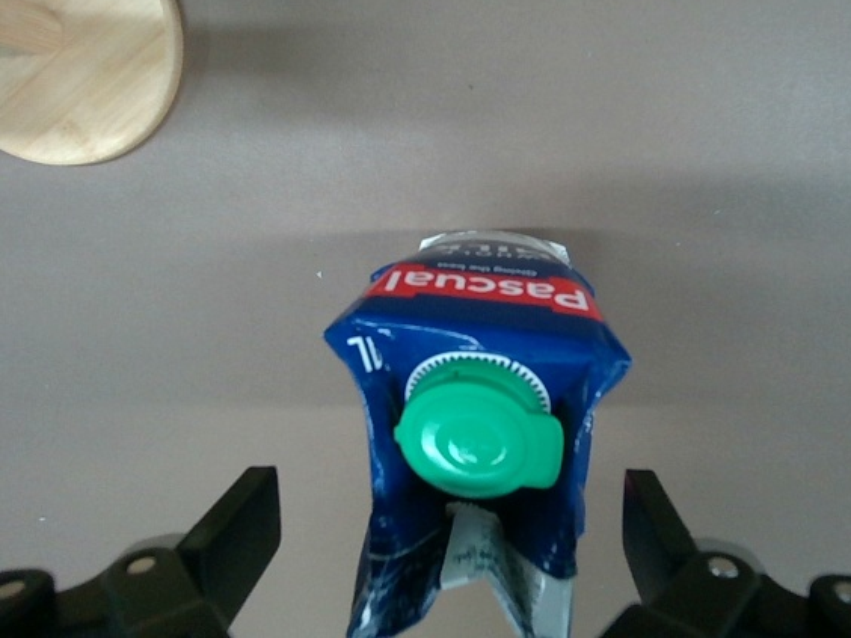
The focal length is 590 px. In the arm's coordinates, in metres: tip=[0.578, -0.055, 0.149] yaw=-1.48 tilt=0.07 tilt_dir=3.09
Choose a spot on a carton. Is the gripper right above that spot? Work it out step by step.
Carton: at (476, 412)
Spot straight below the gripper: (450, 503)
Offset right in the picture ≈ 0.010 m
Offset up in the picture ≈ 0.042 m
Picture right, in the arm's axes = (cos(yaw), sin(yaw)) = (cos(-1.48), sin(-1.48)) = (0.091, -0.996)
Picture up, in the arm's axes = (-sin(yaw), cos(yaw)) = (0.996, 0.091)
Move = offset right * picture right + offset up * picture up = 0.010 * (0.091, -0.996) + 0.042 * (0.996, 0.091) = (0.043, -0.006) m
Goal = tip + move = (0.578, -0.055) + (0.043, -0.006) = (0.621, -0.061) m
Length of the move = sqrt(0.043^2 + (-0.006)^2) = 0.043 m
Lined up (within 0.02 m)? 0.043 >= 0.02, so no
